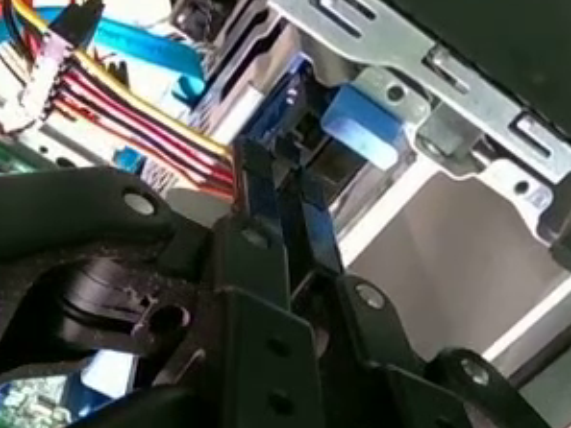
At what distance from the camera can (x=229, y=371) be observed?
0.085 meters

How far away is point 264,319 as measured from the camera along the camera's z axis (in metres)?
0.096

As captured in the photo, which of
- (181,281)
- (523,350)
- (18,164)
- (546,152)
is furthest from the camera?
(18,164)

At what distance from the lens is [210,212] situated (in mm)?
130

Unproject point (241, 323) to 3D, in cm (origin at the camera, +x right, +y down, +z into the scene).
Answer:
(-0.6, 1.4, 9.3)

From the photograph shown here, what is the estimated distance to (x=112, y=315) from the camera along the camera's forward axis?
0.110 metres

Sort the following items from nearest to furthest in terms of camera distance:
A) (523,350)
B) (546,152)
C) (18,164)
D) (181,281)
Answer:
1. (181,281)
2. (546,152)
3. (523,350)
4. (18,164)

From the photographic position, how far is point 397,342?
0.119 m

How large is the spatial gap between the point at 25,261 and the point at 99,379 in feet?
0.328

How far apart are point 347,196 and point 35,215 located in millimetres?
91

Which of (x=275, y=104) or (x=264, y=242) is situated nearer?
(x=264, y=242)

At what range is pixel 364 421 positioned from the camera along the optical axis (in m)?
0.103

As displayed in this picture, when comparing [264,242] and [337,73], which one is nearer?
[264,242]

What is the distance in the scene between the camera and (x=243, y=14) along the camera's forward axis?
24.4 cm

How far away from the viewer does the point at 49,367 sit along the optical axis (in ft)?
0.359

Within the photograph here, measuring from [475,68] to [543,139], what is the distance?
21 mm

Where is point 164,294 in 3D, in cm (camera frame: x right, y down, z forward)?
(-1.8, 1.2, 11.1)

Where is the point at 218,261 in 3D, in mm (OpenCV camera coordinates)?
(-10, 7, 109)

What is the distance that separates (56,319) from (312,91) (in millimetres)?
79

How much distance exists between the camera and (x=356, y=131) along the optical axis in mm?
155

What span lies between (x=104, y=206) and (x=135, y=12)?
20.9cm
